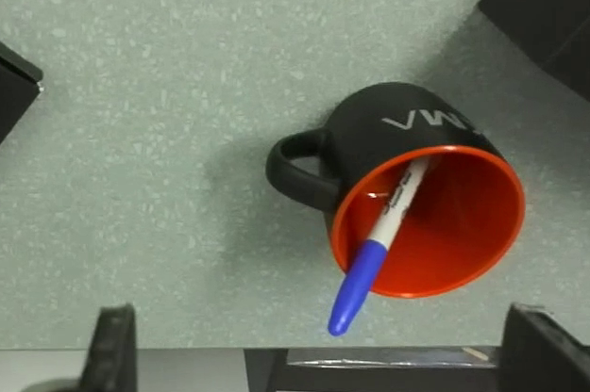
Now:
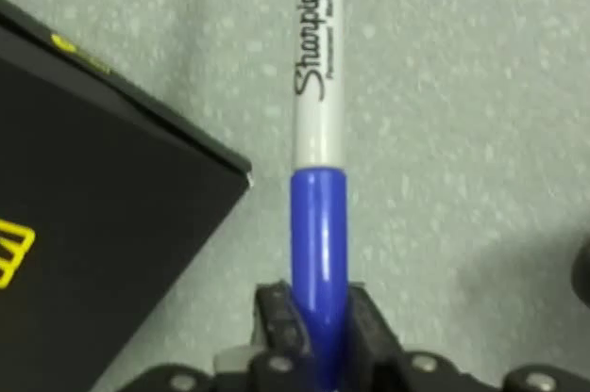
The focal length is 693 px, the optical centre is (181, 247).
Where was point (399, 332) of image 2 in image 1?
[164, 211]
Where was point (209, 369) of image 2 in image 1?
[17, 239]
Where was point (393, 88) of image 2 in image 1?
[151, 21]
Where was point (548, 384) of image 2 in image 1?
on the gripper
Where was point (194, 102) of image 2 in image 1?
out of view
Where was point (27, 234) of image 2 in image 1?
out of view
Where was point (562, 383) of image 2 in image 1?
on the gripper
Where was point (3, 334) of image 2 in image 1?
out of view
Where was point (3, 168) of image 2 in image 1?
out of view
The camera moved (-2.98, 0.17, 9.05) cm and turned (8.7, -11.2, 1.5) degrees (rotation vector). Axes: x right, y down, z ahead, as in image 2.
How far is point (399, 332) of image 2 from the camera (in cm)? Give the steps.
Same point in image 1: (164, 211)
Lens distortion: small
Corrected for the turn = (164, 211) rotated by (-8.7, 11.2, -1.5) degrees = (302, 316)
Disparity in x = 302 - 399 = -97 px
Pixels from centre = 302 - 181 = 121 px
Depth = (focal length * move right - pixels from centre * move ahead) / disparity = (693 * (-2.98) - 121 * 9.05) / (-97) = (-2065.14 - 1095.05) / (-97) = -3160.19 / (-97) = 32.6 cm
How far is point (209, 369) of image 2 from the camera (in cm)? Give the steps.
Same point in image 1: (17, 239)
Lens distortion: small
Corrected for the turn = (17, 239) rotated by (-8.7, 11.2, -1.5) degrees = (156, 346)
Disparity in x = 156 - 209 = -53 px
Pixels from centre = 156 - 181 = -25 px
Depth = (focal length * move right - pixels from centre * move ahead) / disparity = (693 * (-2.98) - (-25) * 9.05) / (-53) = (-2065.14 - (-226.25)) / (-53) = -1838.89 / (-53) = 34.7 cm
